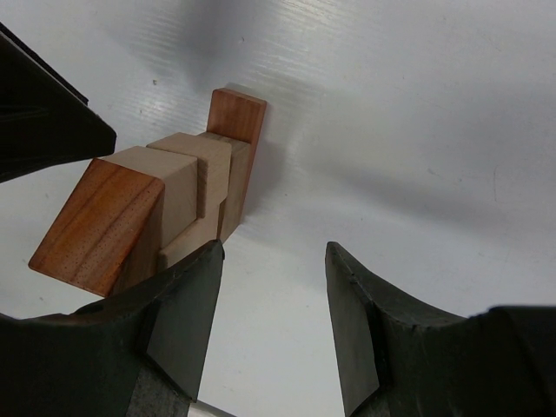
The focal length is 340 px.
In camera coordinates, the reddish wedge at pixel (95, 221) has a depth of 0.115 metres.
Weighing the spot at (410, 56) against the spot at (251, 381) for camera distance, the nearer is the spot at (410, 56).
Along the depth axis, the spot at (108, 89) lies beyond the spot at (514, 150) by 0.041 metres.
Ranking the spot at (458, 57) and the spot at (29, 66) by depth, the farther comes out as the spot at (458, 57).
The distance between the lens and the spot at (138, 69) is 0.216 metres.
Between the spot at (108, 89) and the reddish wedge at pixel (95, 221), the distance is 0.149 metres.
